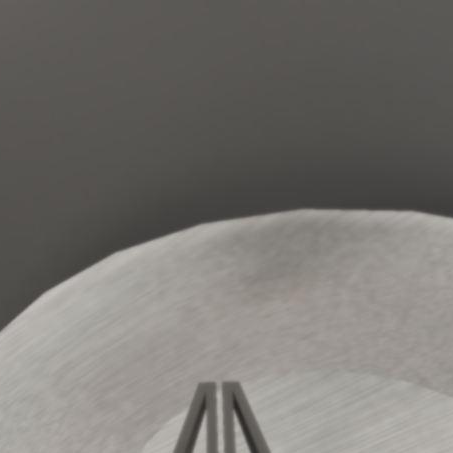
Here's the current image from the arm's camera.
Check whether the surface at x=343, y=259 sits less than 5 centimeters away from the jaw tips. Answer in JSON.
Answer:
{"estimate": true}
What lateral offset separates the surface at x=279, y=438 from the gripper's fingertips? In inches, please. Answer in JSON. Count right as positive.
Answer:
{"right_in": 0.6}
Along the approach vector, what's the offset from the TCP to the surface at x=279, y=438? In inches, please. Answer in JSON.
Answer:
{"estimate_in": 0.4}
